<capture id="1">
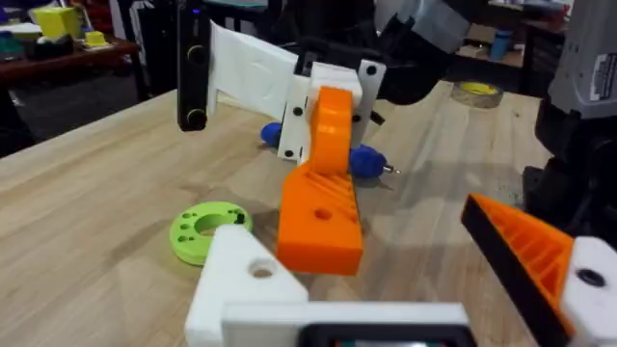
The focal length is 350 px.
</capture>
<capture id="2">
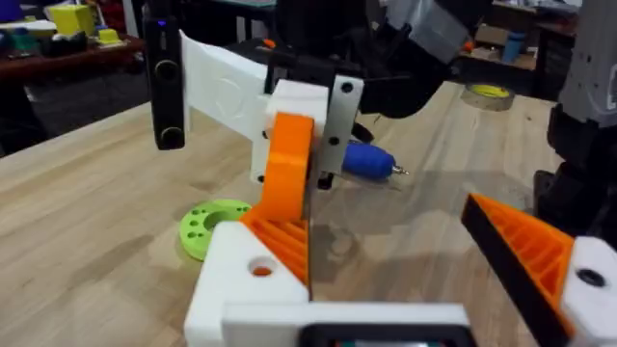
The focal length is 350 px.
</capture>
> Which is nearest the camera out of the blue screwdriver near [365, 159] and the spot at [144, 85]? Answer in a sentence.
I'd say the blue screwdriver near [365, 159].
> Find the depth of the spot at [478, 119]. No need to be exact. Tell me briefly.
0.71 metres, roughly.
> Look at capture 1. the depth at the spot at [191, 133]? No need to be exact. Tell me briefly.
Roughly 0.61 metres from the viewpoint.
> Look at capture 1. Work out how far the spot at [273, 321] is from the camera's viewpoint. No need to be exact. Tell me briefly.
Close to 0.10 metres.
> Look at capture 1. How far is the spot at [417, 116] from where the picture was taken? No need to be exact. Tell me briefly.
0.71 metres or so.
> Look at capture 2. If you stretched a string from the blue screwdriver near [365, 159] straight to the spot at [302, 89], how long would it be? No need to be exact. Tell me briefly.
Looks like 0.29 metres.
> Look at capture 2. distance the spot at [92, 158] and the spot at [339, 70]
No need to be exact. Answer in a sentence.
My estimate is 0.45 metres.
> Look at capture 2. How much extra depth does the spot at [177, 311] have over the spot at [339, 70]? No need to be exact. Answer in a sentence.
The gap is 0.09 metres.
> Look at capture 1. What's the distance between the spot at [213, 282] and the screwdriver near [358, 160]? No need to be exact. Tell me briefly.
About 0.39 metres, straight-line.
